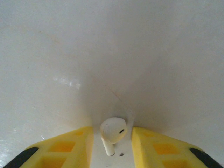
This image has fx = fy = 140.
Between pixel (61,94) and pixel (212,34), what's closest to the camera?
pixel (212,34)
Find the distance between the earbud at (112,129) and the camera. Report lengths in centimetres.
about 8.2 cm
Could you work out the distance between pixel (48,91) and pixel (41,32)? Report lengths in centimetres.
about 3.6 cm
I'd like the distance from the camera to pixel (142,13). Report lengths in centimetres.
about 6.2 cm
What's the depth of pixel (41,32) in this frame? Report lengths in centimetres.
about 7.3 cm
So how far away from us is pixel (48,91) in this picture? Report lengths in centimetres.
about 8.9 cm
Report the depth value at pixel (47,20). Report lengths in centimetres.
about 7.0 cm
